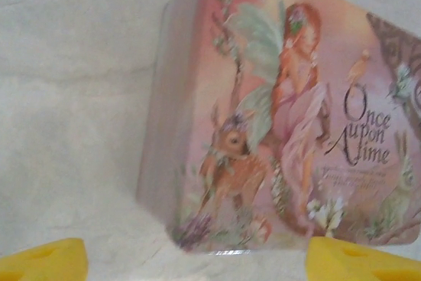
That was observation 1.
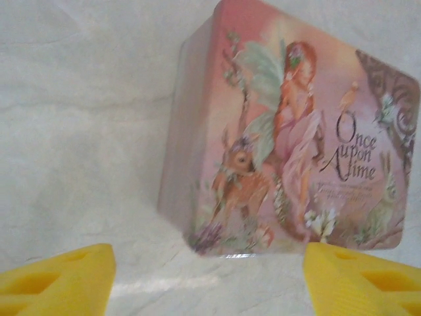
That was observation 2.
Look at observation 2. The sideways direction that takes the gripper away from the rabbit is left.
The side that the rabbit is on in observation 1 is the right.
